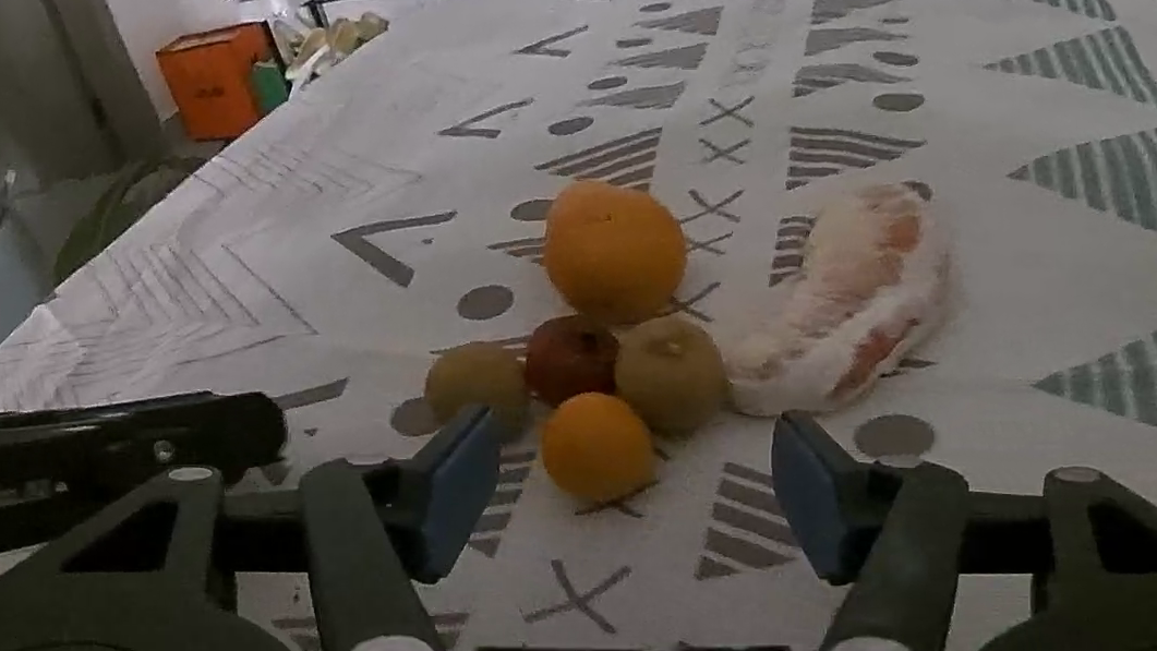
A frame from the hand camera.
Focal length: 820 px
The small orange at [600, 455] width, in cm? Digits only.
2.5
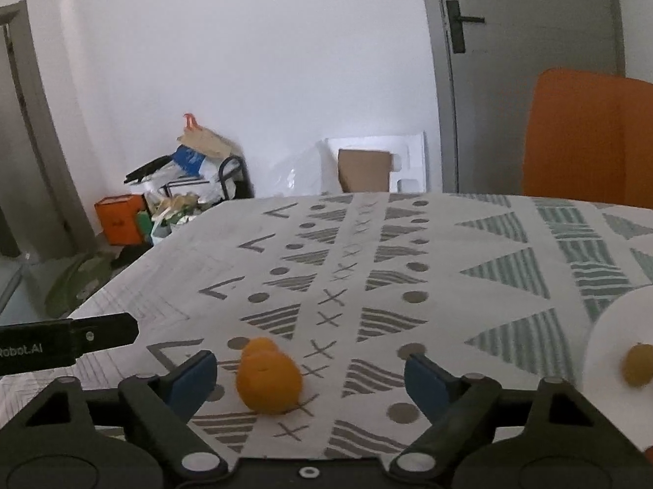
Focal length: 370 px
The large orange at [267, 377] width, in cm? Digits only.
3.9
